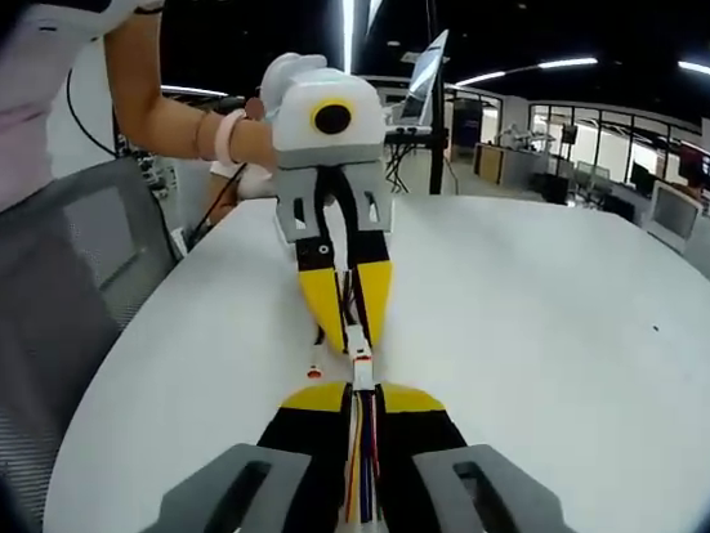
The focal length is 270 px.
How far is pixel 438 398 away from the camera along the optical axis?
0.514ft

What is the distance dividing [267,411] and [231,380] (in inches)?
1.53

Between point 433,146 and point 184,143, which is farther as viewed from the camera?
point 433,146

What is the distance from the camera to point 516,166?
392.8cm

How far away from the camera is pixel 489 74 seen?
13.522ft

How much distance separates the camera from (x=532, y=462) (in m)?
0.10

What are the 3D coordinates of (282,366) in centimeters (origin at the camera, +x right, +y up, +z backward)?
(-5.2, -7.2, -18.2)

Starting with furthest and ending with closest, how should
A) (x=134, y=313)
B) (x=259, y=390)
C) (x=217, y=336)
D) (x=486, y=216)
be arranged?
(x=486, y=216)
(x=134, y=313)
(x=217, y=336)
(x=259, y=390)

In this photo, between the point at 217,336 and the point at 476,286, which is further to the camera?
the point at 476,286

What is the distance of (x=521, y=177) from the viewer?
401.3cm

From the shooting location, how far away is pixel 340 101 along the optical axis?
0.459 ft

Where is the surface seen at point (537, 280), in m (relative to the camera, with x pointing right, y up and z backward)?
(0.222, -0.017, -0.276)

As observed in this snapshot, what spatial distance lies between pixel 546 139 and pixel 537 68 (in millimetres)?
1401

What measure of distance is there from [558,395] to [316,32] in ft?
16.06

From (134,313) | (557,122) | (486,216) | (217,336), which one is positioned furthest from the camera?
(557,122)

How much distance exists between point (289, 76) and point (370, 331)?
0.570 ft

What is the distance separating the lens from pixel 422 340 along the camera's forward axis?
0.673 ft

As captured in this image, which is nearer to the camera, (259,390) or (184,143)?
(259,390)

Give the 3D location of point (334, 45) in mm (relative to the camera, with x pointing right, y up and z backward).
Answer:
(-375, 3917, -3632)

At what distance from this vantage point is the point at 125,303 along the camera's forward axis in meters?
0.22

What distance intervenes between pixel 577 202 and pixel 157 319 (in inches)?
203.04

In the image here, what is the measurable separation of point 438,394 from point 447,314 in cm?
8.7

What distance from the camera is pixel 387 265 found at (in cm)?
16.5
